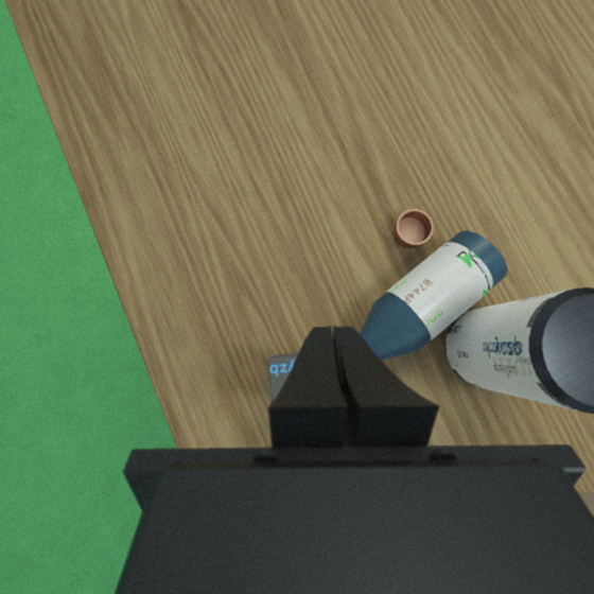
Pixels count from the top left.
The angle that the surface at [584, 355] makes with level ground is 0 degrees.
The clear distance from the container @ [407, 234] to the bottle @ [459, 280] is 1.1 cm.
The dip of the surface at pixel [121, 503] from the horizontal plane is 0 degrees.
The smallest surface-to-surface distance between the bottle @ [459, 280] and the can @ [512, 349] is 0.5 cm.
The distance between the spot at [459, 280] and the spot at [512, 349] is 7.2 cm.
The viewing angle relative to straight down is 8 degrees.
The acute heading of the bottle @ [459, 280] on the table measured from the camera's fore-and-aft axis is 56 degrees.
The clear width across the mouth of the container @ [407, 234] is 2.8 cm.
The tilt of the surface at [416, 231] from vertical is 90 degrees.
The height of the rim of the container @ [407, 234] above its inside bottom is 1.4 cm.
